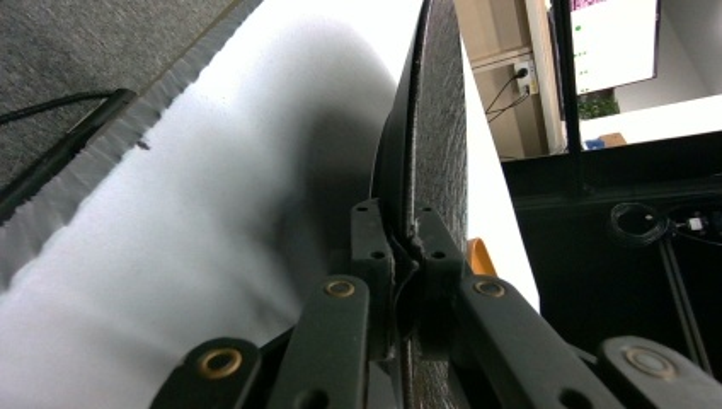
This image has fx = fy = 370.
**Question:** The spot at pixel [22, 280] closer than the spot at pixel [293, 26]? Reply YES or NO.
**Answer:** YES.

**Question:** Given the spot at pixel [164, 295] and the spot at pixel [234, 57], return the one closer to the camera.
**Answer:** The spot at pixel [164, 295].

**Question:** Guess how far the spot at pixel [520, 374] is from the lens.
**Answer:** Roughly 52 millimeters.

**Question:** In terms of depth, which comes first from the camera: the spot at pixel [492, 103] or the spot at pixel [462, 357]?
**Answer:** The spot at pixel [462, 357].

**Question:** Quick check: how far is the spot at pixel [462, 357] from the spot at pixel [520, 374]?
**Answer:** Roughly 22 millimeters.

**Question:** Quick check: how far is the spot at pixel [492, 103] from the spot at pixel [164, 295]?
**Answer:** Roughly 1710 millimeters.

